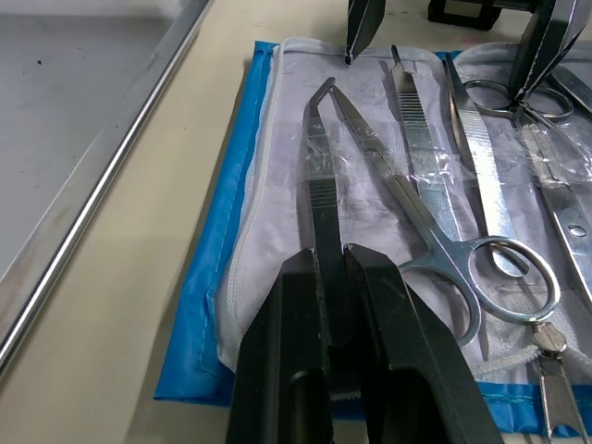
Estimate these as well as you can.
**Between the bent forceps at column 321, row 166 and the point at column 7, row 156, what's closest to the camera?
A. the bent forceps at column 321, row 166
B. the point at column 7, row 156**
A. the bent forceps at column 321, row 166

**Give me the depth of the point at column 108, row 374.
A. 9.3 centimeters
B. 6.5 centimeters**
A. 9.3 centimeters

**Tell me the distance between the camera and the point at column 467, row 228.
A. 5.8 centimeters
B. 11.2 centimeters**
B. 11.2 centimeters

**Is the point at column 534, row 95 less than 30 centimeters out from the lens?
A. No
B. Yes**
B. Yes

